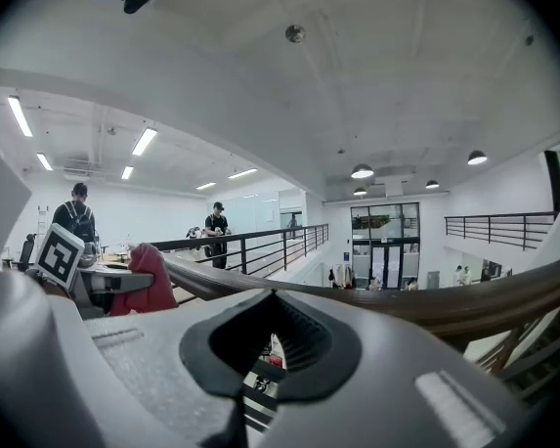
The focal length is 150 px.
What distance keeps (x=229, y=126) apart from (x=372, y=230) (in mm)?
7483

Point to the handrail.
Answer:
[465,305]

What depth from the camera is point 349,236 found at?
22.809 feet

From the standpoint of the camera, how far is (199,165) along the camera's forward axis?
17.013 ft

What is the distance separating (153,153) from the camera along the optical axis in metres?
3.66

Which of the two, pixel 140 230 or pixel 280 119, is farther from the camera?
pixel 140 230

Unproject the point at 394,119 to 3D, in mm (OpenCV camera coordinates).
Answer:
(2936, -2600, 2700)

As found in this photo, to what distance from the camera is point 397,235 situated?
6137mm

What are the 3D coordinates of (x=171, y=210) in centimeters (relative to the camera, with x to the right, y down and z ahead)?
(-482.5, -55.1, 562.8)

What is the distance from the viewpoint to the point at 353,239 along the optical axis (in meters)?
7.08

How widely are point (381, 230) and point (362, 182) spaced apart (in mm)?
2540

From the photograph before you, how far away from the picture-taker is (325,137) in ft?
12.40

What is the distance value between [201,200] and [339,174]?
688.0cm

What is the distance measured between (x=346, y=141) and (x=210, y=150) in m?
4.28

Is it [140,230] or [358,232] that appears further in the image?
[358,232]

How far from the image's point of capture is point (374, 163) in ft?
16.46

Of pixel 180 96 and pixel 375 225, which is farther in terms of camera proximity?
pixel 375 225

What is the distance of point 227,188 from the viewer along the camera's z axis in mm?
6601
